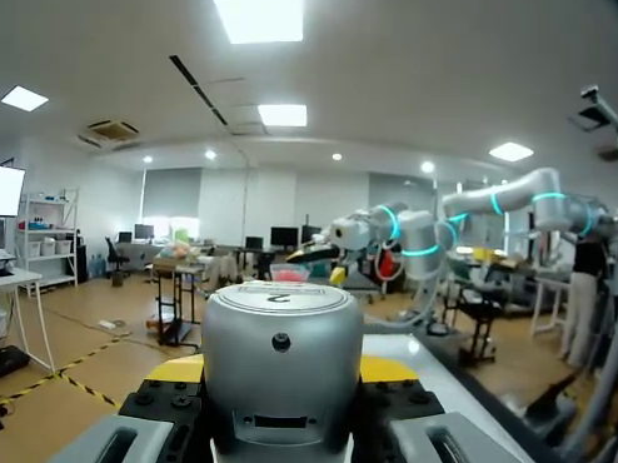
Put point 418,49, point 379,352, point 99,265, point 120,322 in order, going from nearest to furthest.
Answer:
point 379,352 → point 418,49 → point 120,322 → point 99,265

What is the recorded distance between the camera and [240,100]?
2.844 metres

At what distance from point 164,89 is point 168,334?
261.6 cm

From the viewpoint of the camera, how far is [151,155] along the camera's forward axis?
425.3cm

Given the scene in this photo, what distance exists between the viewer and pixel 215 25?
149.5 centimetres

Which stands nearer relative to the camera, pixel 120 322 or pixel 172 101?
pixel 120 322

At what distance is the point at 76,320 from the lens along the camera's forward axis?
196.2 centimetres

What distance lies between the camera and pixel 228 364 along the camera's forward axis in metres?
0.067

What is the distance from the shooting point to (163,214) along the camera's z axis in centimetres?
499.6

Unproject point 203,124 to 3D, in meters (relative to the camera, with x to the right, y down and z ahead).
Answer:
(-1.528, -1.607, 3.476)

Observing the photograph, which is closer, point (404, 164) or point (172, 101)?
point (172, 101)

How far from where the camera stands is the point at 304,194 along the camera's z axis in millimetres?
5179

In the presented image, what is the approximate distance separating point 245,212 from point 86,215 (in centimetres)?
331.6

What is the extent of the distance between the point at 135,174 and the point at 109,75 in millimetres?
3932

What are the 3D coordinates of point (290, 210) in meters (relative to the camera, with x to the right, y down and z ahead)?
(-0.350, -0.402, 5.149)

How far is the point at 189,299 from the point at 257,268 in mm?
1588

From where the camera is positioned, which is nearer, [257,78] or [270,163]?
[257,78]

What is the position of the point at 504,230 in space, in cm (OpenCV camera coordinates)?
(401.9, -6.5, 434.4)

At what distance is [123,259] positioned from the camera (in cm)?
443.7

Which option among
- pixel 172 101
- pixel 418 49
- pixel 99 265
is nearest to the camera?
pixel 418 49

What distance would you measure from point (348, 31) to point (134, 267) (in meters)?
5.536

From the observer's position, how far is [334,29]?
161.8 cm

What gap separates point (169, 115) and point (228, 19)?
2.136 m
